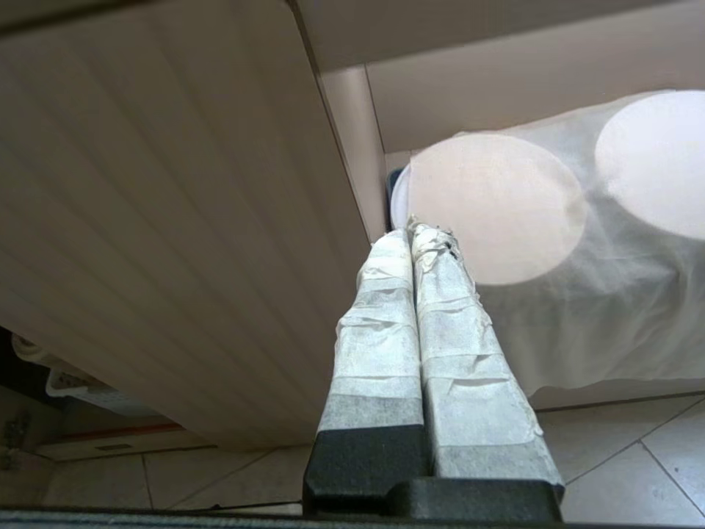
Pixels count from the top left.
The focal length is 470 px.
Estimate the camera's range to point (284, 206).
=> Approximately 35.5 centimetres.
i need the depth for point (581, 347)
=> Approximately 61.2 centimetres.
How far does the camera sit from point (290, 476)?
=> Approximately 94.1 centimetres.
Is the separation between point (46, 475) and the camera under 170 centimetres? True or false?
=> True.
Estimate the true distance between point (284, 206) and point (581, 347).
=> Approximately 46.4 centimetres.
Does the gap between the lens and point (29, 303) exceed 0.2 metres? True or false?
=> True.
